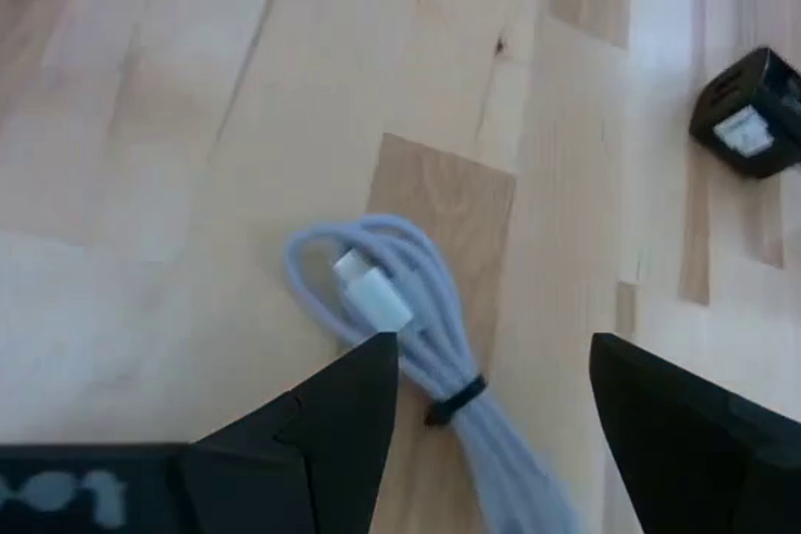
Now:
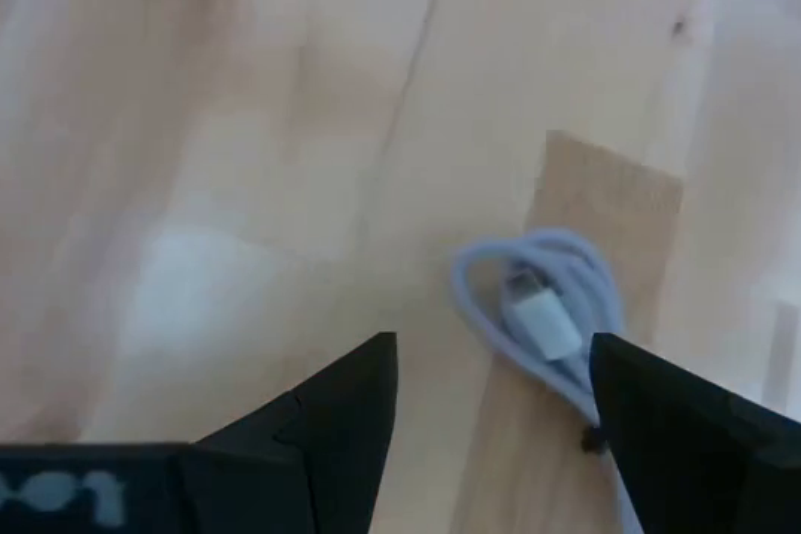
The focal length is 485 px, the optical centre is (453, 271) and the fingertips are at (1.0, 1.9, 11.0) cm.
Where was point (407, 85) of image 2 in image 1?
[238, 90]
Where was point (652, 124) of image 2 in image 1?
[482, 128]
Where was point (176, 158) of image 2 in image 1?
out of view
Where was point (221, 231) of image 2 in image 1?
[34, 238]
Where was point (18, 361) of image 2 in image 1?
out of view
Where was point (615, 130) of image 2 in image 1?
[447, 133]
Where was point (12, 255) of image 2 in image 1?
out of view
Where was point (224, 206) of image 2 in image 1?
[37, 213]
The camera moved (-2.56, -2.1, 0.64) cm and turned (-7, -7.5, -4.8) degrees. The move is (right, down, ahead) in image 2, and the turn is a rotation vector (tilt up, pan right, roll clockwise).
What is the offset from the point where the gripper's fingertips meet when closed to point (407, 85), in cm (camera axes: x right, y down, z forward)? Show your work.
In image 1: (238, 90)
Lens distortion: small
With the camera's turn undone = (238, 90) rotated by (7, 7.5, 4.8) degrees = (319, 14)
Shift in x = 319 - 407 = -88 px
Pixels from centre = 319 - 453 = -134 px
Depth = (focal length * move right - pixels from centre * move ahead) / shift = (485 * (-2.56) - (-134) * 0.64) / (-88) = (-1241.6 - (-85.76)) / (-88) = -1155.84 / (-88) = 13.1 cm
Right of the camera = (x - centre x) * depth / focal length = (407 - 453) * 13.1 / 485 = -1.2 cm
Down from the camera = (y - centre y) * depth / focal length = (85 - 271) * 13.1 / 485 = -5.0 cm
Offset = (right, down, depth) - fingertips = (-1.2, -5.0, 13.1) - (1.0, 1.9, 11.0) = (-2.2, -6.9, 2.1) cm
Between the fingers? no
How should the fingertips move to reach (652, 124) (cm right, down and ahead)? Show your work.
In image 1: (482, 128)
Lens distortion: small
With the camera's turn undone = (482, 128) rotated by (7, 7.5, 4.8) degrees = (565, 63)
Shift in x = 565 - 652 = -87 px
Pixels from centre = 565 - 453 = 112 px
Depth = (focal length * move right - pixels from centre * move ahead) / shift = (485 * (-2.56) - 112 * 0.64) / (-87) = (-1241.6 - 71.68) / (-87) = -1313.28 / (-87) = 15.1 cm
Right of the camera = (x - centre x) * depth / focal length = (652 - 453) * 15.1 / 485 = 6.2 cm
Down from the camera = (y - centre y) * depth / focal length = (124 - 271) * 15.1 / 485 = -4.6 cm
Offset = (right, down, depth) - fingertips = (6.2, -4.6, 15.1) - (1.0, 1.9, 11.0) = (5.2, -6.5, 4.1) cm
Between the fingers? no
